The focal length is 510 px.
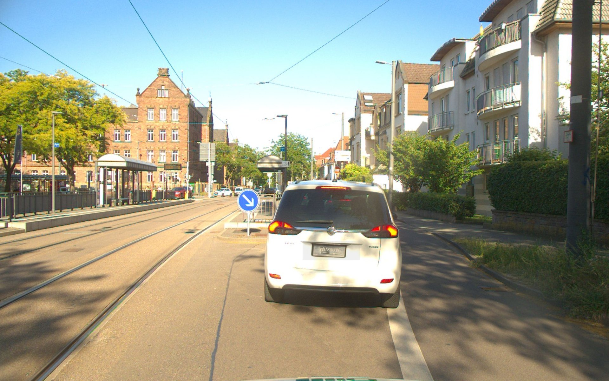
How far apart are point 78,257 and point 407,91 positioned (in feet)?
140

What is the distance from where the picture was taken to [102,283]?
833 centimetres

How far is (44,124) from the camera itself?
50822mm

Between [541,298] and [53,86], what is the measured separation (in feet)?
181

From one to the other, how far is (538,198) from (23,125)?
5159 centimetres

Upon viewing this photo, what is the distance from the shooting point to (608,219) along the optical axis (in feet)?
41.8

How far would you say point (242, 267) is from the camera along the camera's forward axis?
32.6 feet

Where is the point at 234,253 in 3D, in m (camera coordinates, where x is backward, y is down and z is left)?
(-11.97, 1.47, 1.74)

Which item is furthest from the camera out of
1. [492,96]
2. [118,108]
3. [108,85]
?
[118,108]

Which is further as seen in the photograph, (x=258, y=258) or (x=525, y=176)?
(x=525, y=176)

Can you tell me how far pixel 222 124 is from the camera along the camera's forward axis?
3465cm

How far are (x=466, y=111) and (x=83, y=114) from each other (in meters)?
41.6

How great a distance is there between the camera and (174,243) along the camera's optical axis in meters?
14.2

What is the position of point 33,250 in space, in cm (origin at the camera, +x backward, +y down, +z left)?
(-1281, 150, 690)

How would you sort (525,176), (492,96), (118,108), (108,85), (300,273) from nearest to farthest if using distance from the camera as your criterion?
(300,273), (525,176), (108,85), (492,96), (118,108)

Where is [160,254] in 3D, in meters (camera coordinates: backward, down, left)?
(-11.90, 1.48, 3.47)

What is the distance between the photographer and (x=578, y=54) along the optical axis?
8.75 meters

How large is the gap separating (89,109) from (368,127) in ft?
108

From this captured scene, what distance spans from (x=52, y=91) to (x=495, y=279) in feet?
171

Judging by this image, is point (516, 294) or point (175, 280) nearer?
point (516, 294)

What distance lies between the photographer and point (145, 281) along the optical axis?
27.9ft

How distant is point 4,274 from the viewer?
9.24 metres

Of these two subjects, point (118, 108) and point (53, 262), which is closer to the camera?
point (53, 262)
